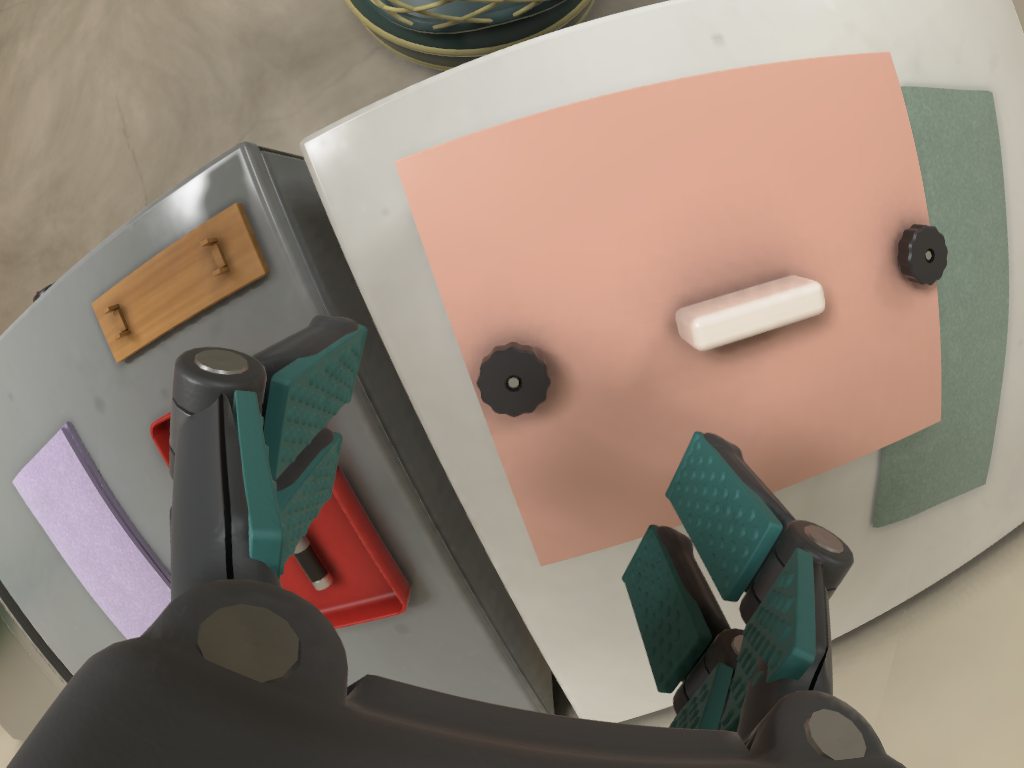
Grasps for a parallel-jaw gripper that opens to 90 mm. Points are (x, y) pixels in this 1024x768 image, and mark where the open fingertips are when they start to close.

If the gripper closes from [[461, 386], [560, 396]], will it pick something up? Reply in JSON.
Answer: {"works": true}

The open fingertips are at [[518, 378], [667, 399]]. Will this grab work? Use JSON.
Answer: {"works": false, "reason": "finger_hits_object"}

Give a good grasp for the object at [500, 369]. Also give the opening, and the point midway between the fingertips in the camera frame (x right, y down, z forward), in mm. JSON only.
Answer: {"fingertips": [[452, 374], [574, 374]], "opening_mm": 50, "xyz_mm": [1, -4, 215]}

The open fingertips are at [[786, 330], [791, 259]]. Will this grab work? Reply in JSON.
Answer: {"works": true}

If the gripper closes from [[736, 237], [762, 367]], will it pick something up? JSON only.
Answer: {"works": true}

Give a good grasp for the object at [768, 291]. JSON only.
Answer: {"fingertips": [[733, 264], [749, 347]]}

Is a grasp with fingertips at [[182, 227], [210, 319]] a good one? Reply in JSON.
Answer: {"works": true}

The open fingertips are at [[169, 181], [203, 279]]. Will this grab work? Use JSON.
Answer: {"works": false, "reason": "slips"}

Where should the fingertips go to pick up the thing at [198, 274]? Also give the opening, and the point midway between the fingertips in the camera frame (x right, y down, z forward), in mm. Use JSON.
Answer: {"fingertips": [[154, 241], [194, 335]], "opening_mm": 72, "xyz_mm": [-229, -65, 302]}

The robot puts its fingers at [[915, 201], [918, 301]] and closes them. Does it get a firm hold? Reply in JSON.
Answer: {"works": true}

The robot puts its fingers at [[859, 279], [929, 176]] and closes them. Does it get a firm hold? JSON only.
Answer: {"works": false, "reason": "slips"}

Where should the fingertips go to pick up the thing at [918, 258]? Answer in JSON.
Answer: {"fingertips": [[909, 303], [917, 201]]}

